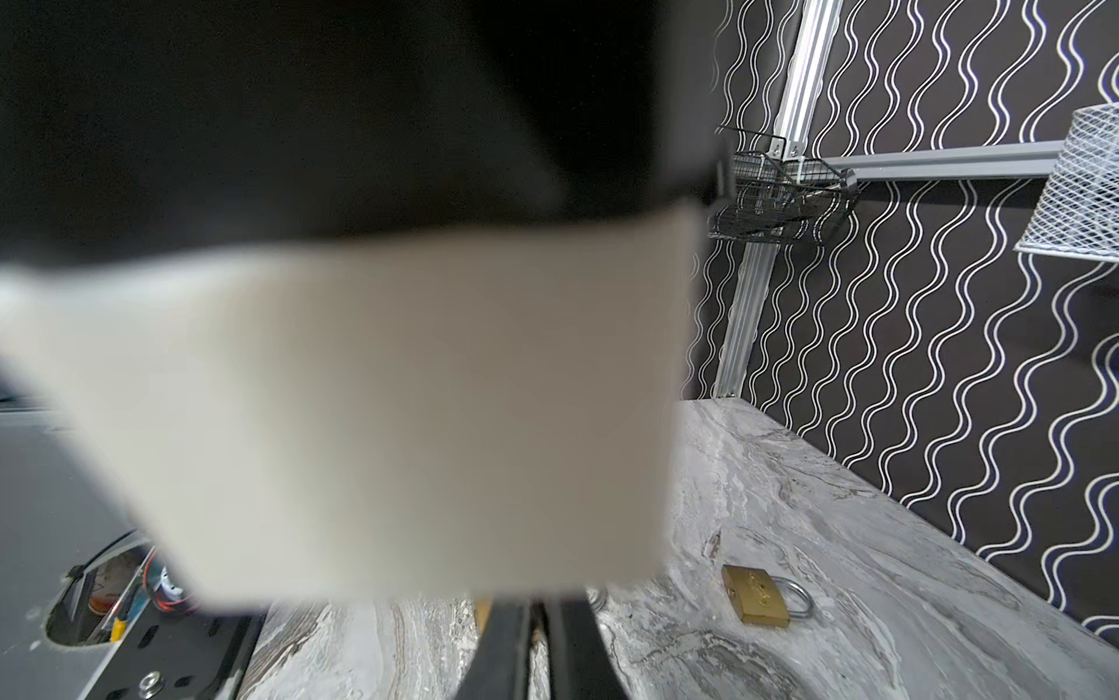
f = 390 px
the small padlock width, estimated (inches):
1.6
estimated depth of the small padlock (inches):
13.2
